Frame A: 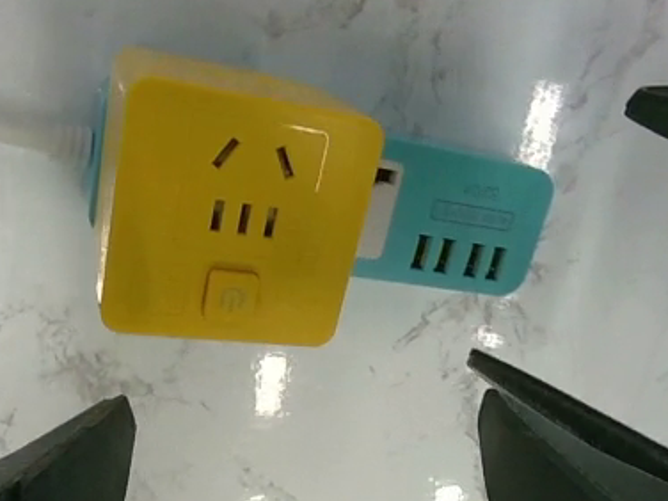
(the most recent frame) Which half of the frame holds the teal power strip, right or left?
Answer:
right
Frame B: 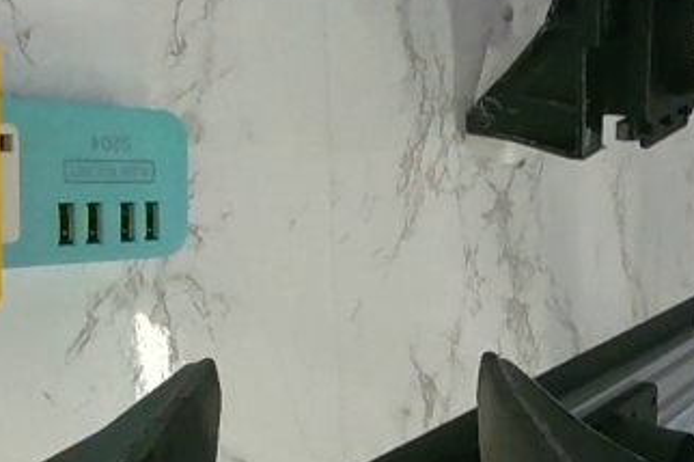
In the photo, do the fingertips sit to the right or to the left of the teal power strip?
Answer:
right
